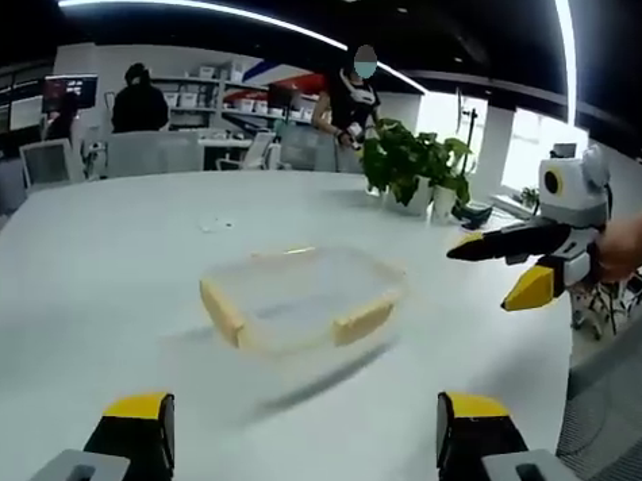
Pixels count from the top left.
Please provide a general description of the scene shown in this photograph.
The photograph shows an office-like room with a large white table in the foreground, above which a clear, blurred item with yellowish clips appears. Black and yellow gripper fingers are visible at the lower edge, and another similar gripper device is held at the right. People, chairs, shelves and leafy green plants can be seen further back.
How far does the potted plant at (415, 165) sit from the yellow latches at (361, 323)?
Close to 0.671 meters.
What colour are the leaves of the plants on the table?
Green
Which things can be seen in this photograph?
The view includes a white table, a clear item with yellowish clips, black and yellow grippers, green plants, chairs, shelves and several people.
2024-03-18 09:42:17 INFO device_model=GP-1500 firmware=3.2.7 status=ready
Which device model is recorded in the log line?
The device model recorded in the log line is GP-1500.
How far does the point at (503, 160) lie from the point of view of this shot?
4.709 meters.
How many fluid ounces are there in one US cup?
8 US fluid ounces
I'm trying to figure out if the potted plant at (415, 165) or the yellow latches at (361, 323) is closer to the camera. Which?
The closer one is the yellow latches.
